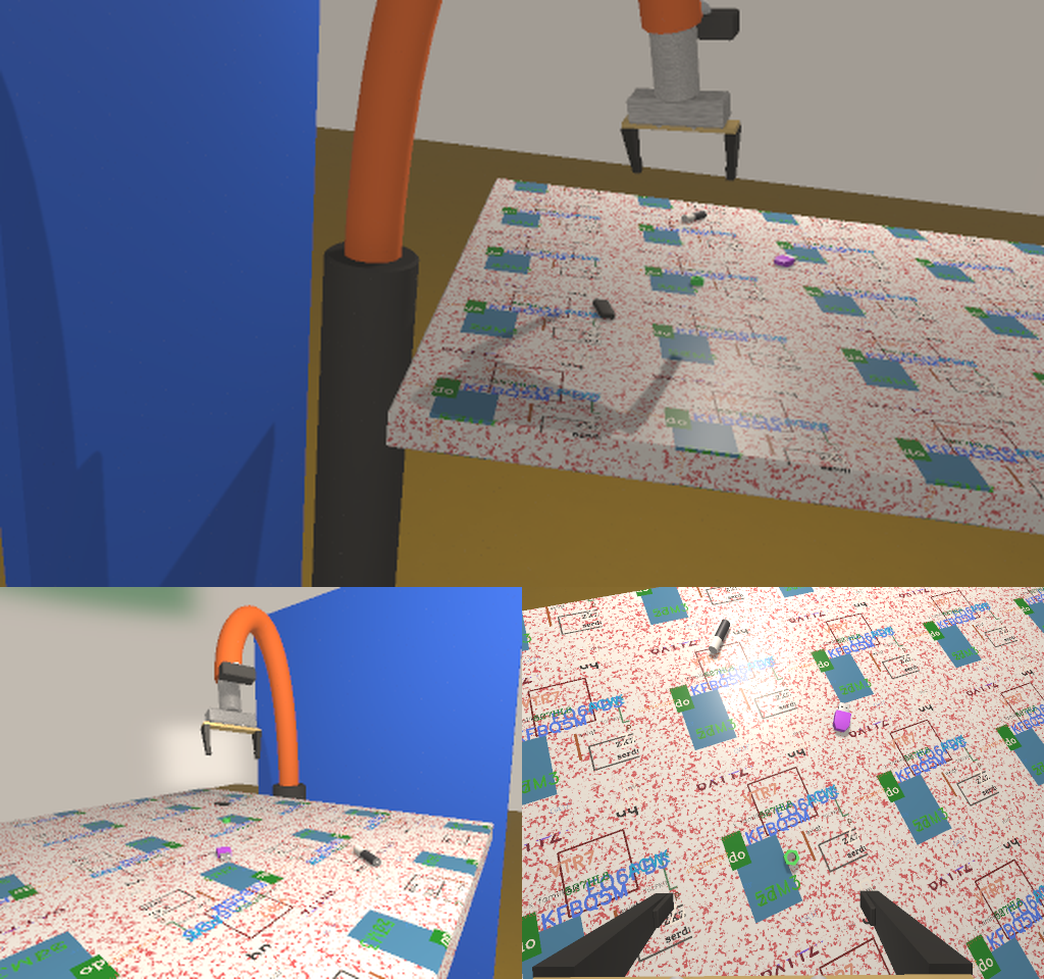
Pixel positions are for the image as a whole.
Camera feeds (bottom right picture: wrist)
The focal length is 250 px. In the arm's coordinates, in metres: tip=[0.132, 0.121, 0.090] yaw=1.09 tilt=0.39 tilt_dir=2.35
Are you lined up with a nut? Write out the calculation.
Nut: pixel (796, 856)
Going straight down, the gripper lands at: (761, 882)
Error right in the image ≈ 0.031 m
Error up in the image ≈ 0.022 m
Image right, in the arm's axes = (cos(yaw), sin(yaw)) = (cos(1.09), sin(1.09)) = (0.462, 0.887)
Image up, in the arm's axes = (-sin(yaw), cos(yaw)) = (-0.887, 0.462)
Move = error right × image right + error up × image up = 0.031 × (0.462, 0.887) + 0.022 × (-0.887, 0.462) = (-0.005, 0.038) m
New position = tip + move = (0.132, 0.121) + (-0.005, 0.038) = (0.127, 0.159) m
Distance to move = √((-0.005)² + 0.038²) = 0.038 m
Lined up (within 0.02 m)? 0.038 ≥ 0.02, so no
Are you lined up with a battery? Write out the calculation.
Battery: pixel (719, 636)
Going straight down, the gripper lands at: (761, 882)
Error right in the image ≈ -0.051 m
Error up in the image ≈ 0.264 m
Image right, in the arm's axes = (cos(yaw), sin(yaw)) = (cos(1.09), sin(1.09)) = (0.462, 0.887)
Image up, in the arm's axes = (-sin(yaw), cos(yaw)) = (-0.887, 0.462)
Move = error right × image right + error up × image up = -0.051 × (0.462, 0.887) + 0.264 × (-0.887, 0.462) = (-0.258, 0.077) m
New position = tip + move = (0.132, 0.121) + (-0.258, 0.077) = (-0.126, 0.198) m
Distance to move = √((-0.258)² + 0.077²) = 0.269 m
Lined up (within 0.02 m)? 0.269 ≥ 0.02, so no
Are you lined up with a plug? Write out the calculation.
Plug: pixel (842, 717)
Going straight down, the gripper lands at: (761, 882)
Error right in the image ≈ 0.087 m
Error up in the image ≈ 0.167 m
Image right, in the arm's axes = (cos(yaw), sin(yaw)) = (cos(1.09), sin(1.09)) = (0.462, 0.887)
Image up, in the arm's axes = (-sin(yaw), cos(yaw)) = (-0.887, 0.462)
Move = error right × image right + error up × image up = 0.087 × (0.462, 0.887) + 0.167 × (-0.887, 0.462) = (-0.108, 0.154) m
New position = tip + move = (0.132, 0.121) + (-0.108, 0.154) = (0.024, 0.275) m
Distance to move = √((-0.108)² + 0.154²) = 0.188 m
Lined up (within 0.02 m)? 0.188 ≥ 0.02, so no
